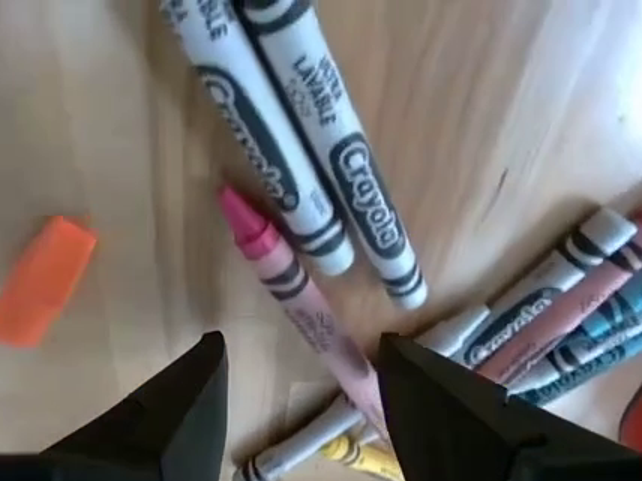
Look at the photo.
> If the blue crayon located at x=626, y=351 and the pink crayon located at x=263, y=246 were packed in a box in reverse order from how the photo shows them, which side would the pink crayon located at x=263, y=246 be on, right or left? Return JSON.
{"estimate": "right"}
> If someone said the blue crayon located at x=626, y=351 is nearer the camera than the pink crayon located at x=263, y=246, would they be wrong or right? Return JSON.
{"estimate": "wrong"}
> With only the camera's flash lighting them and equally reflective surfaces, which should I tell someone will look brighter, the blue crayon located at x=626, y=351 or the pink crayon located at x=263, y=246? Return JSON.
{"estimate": "the pink crayon"}
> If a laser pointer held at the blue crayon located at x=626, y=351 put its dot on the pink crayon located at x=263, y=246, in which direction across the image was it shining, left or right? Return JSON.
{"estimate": "left"}
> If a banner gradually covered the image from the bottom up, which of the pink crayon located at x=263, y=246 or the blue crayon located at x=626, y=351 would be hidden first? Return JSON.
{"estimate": "the blue crayon"}
